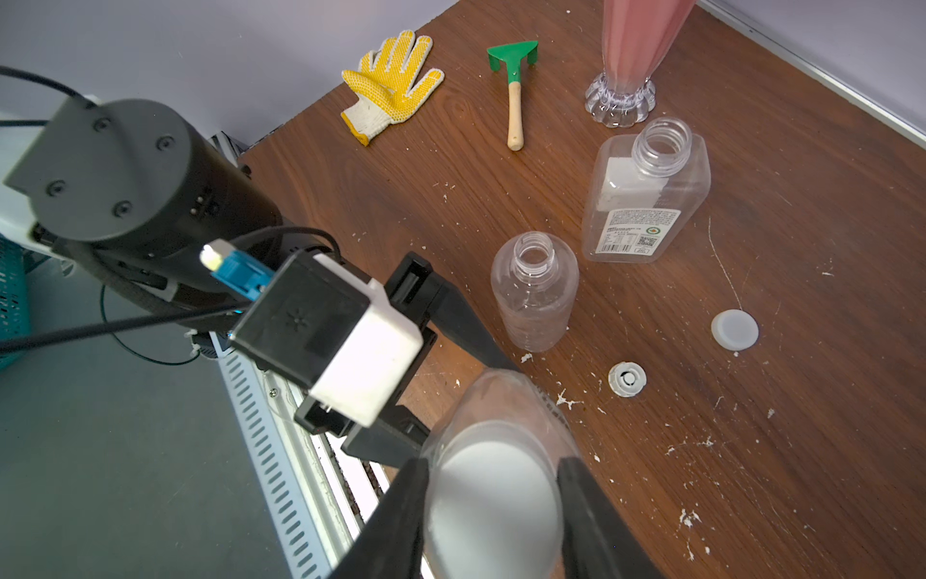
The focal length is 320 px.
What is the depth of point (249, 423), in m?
0.391
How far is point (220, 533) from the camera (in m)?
0.358
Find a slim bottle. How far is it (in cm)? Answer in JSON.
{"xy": [535, 268], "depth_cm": 23.2}
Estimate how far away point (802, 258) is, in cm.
36.8
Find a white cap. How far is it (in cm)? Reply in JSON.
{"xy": [734, 328], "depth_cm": 34.7}
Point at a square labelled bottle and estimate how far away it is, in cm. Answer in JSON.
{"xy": [651, 177], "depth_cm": 26.7}
